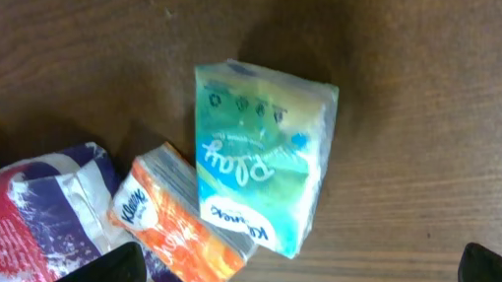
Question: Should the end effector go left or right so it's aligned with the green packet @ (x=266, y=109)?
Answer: Left

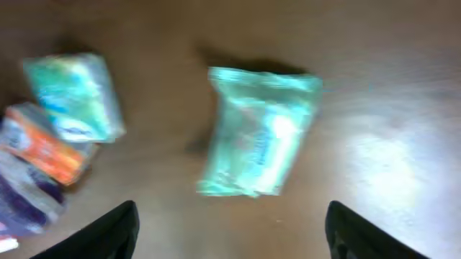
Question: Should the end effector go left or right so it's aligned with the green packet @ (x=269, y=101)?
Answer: Right

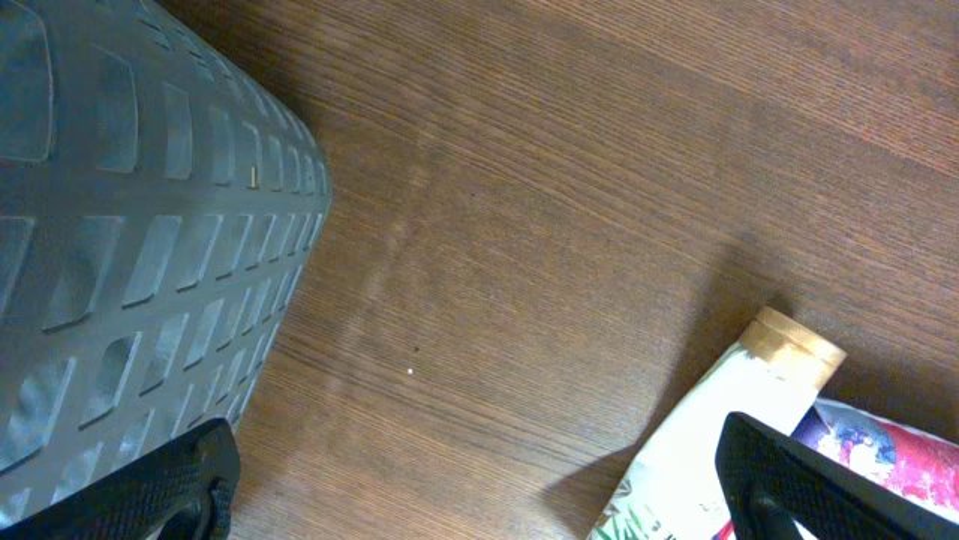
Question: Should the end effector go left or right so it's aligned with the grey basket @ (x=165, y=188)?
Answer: Left

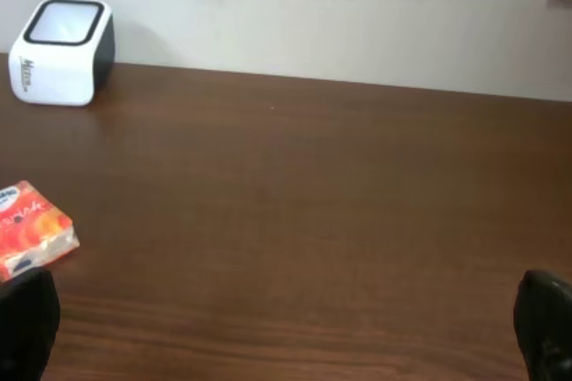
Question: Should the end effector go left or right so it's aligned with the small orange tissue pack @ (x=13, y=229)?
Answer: Left

